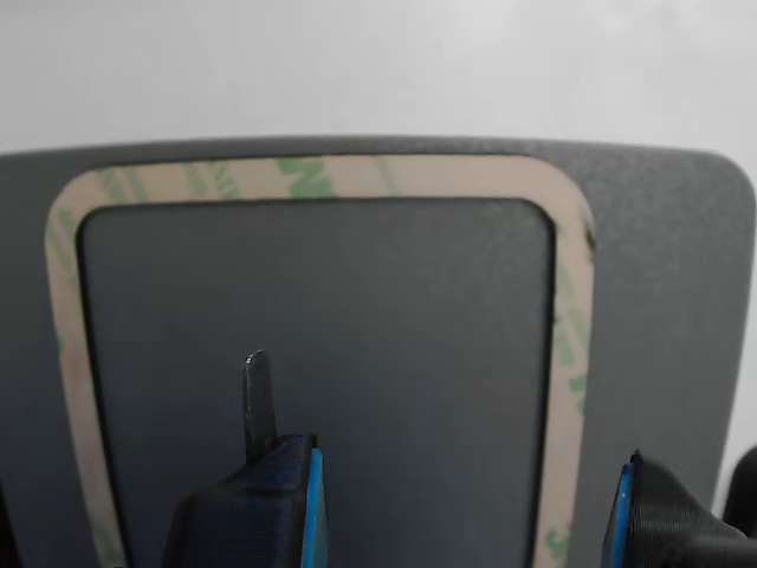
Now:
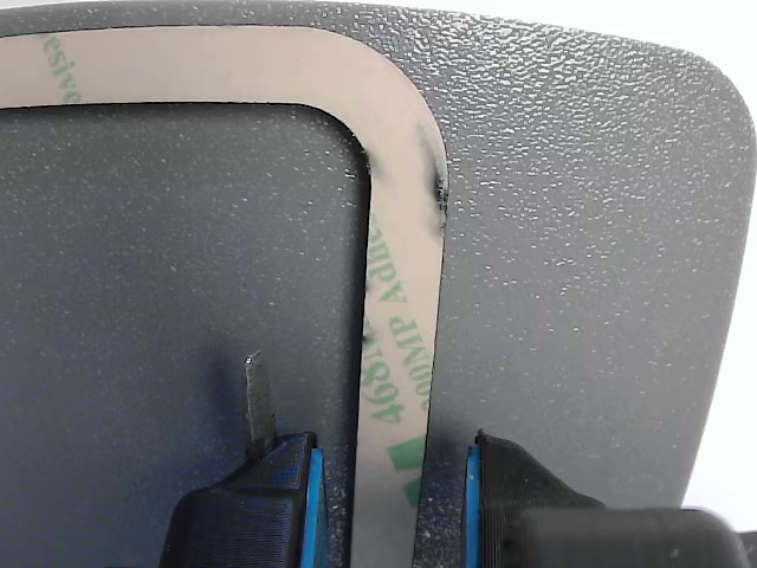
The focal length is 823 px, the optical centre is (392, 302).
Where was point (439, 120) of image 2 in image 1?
[589, 202]
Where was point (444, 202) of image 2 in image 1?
[593, 246]
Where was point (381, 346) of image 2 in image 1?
[564, 324]
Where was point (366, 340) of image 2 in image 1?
[556, 321]
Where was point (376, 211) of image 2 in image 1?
[559, 252]
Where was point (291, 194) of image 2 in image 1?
[514, 245]
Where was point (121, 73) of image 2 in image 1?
[419, 181]
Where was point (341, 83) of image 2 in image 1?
[539, 186]
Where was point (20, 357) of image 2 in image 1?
[349, 345]
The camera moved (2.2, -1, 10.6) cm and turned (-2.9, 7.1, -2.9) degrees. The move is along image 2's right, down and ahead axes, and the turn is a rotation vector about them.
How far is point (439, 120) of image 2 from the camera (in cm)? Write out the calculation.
Match in image 1: (589, 202)
Lens distortion: too large to triangulate
Depth by eye ~ 11.6 cm
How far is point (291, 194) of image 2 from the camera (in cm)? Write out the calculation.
Match in image 1: (514, 245)
Lens distortion: small
Corrected for the turn = (514, 245) rotated by (2.9, -7.1, 2.9) degrees = (415, 207)
Parallax in x = 415 - 291 = 124 px
Pixels from centre = 415 - 392 = 23 px
Depth = (focal length * move right - pixels from centre * move ahead) / parallax = (823 * 2.2 - 23 * 10.6) / 124 = (1810.6 - 243.8) / 124 = 1566.8 / 124 = 12.6 cm
